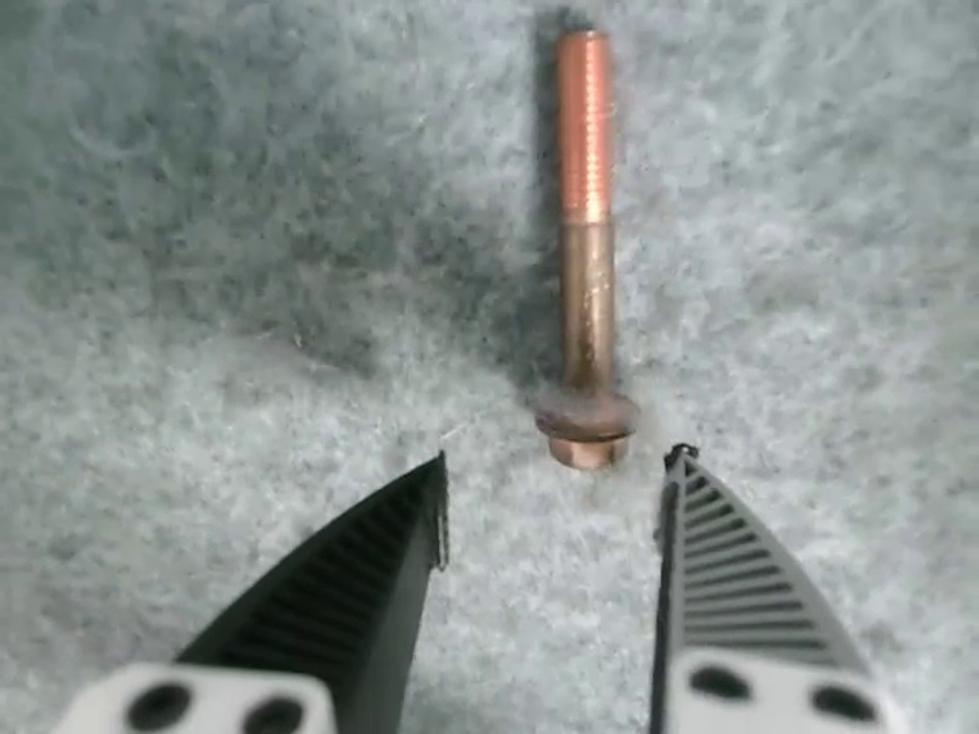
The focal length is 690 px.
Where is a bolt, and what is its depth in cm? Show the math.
Position in the image: (588, 243)
Endpoints: (587, 31), (587, 468)
Span in the image = 468 - 31 = 437 px
Real span: about 7.5 cm
Depth = focal length * real span / span in the image = 690 * 7.5 / 437 = 11.8 cm
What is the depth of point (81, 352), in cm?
14.3
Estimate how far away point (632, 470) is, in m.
0.146
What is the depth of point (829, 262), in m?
0.125
